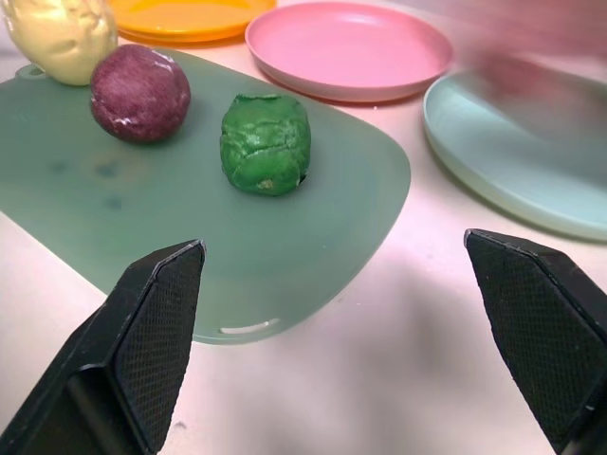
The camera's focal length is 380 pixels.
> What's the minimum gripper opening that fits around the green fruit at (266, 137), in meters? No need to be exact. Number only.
0.05
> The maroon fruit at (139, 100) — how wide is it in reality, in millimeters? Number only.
57
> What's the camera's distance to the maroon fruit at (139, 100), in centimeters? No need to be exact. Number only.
22
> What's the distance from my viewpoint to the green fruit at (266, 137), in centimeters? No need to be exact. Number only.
19
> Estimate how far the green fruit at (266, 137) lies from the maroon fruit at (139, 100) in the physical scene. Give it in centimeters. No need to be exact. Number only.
9
